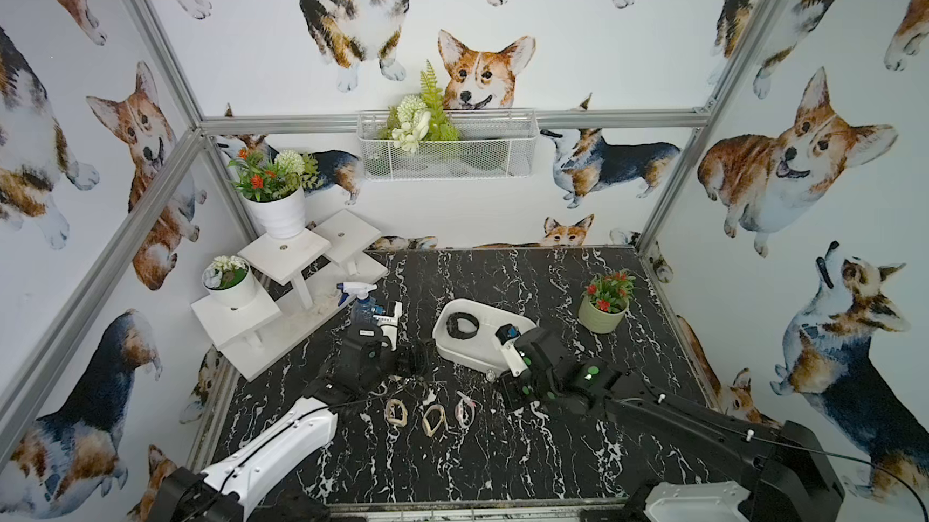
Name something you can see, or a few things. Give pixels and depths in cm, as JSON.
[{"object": "small green pot red flowers", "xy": [604, 303], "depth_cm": 98.0}, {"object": "beige slim strap watch", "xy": [431, 431], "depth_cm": 85.9}, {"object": "small white pot white flowers", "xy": [229, 280], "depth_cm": 85.9}, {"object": "white tiered plant stand", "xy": [305, 269], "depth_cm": 91.3}, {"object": "large white pot red flowers", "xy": [273, 189], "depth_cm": 85.3}]
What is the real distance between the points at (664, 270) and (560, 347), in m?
0.75
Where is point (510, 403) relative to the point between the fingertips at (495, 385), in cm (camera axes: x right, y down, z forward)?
1.1, 0.4, -11.1
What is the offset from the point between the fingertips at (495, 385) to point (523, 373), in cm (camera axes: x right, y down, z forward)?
3.5, -4.8, -9.9
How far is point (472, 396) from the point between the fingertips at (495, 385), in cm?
12.9
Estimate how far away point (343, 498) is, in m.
0.80
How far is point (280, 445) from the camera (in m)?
0.51
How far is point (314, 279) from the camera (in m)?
1.16
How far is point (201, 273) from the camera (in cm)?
86.2
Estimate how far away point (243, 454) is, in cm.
47.8
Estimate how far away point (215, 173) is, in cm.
101.3
